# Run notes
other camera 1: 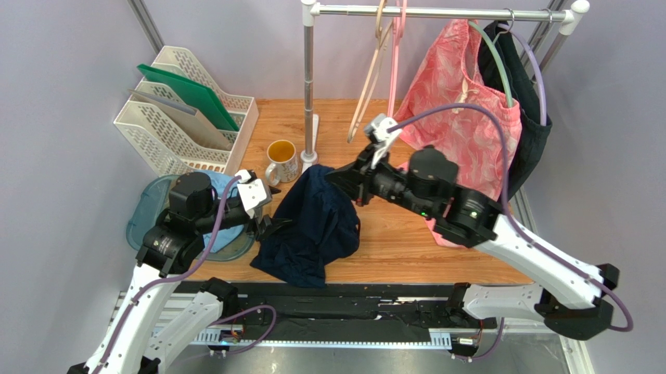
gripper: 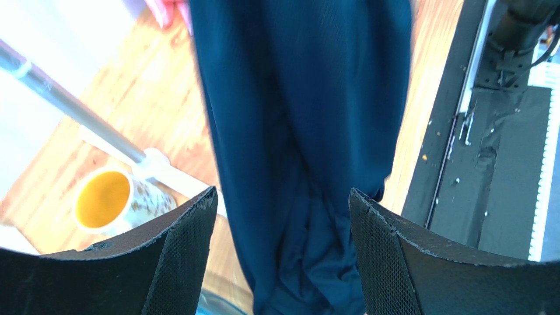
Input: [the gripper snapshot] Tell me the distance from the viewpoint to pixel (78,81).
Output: 620 millimetres
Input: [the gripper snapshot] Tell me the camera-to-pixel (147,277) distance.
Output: 75 millimetres
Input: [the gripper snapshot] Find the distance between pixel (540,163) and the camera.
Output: 392 millimetres
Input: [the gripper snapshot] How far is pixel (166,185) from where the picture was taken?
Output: 492 millimetres
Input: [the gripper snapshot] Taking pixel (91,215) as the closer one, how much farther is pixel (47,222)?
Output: 131 millimetres
